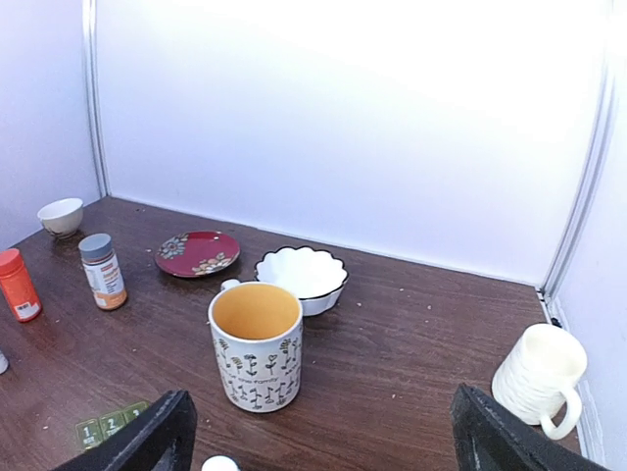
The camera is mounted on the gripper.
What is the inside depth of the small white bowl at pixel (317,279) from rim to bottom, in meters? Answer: 0.034 metres
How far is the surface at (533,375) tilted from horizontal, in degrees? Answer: 83°
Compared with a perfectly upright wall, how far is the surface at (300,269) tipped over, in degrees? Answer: 54°
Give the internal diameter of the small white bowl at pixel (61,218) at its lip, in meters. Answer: 0.106 metres
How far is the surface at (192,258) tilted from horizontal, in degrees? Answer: 1°
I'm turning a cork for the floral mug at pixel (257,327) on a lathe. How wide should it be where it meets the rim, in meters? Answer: 0.080 metres
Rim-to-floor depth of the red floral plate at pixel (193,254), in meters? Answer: 0.012 metres
